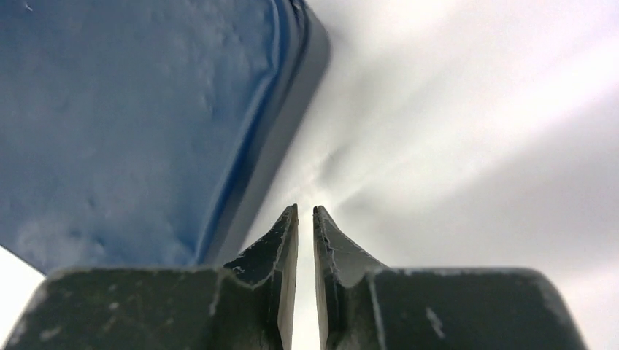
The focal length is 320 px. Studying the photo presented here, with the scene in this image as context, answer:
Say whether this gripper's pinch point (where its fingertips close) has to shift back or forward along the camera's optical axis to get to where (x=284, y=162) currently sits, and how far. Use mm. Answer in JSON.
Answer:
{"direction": "forward", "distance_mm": 43}

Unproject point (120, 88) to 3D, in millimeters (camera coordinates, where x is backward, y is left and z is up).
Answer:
(-133, 80, 37)

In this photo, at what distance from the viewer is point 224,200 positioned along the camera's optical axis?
132 mm

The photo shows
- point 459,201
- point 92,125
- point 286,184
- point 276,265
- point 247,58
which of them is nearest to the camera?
point 276,265

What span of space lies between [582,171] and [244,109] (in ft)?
0.551

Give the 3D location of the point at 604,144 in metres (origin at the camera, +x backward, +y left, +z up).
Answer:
(-0.153, -0.145, 0.016)

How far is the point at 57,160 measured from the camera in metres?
0.146

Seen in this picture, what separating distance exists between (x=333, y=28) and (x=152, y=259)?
0.148 m

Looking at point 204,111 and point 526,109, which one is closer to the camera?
point 204,111

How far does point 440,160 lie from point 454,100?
0.107ft

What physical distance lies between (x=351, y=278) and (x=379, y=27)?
14.2 cm

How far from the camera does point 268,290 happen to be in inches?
2.38

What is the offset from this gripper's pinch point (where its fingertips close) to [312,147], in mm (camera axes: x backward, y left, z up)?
(-38, -4, 34)

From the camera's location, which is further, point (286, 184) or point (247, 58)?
point (286, 184)

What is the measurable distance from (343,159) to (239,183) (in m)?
0.073

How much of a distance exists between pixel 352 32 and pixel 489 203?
11.9 cm

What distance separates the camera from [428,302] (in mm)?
32

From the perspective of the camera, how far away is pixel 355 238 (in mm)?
192

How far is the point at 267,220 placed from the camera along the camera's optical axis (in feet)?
0.669

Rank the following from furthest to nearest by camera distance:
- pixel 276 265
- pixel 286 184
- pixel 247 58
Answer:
pixel 286 184
pixel 247 58
pixel 276 265

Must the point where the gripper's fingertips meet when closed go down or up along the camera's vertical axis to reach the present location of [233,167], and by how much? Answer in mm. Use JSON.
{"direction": "up", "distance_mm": 20}

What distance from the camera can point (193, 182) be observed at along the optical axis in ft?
0.434

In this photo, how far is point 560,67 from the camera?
15.1cm

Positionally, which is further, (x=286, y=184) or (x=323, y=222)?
(x=286, y=184)

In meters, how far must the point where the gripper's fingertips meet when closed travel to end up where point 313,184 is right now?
0.044

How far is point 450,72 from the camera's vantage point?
0.532ft

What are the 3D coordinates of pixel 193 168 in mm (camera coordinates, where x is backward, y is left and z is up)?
(-131, 48, 3)
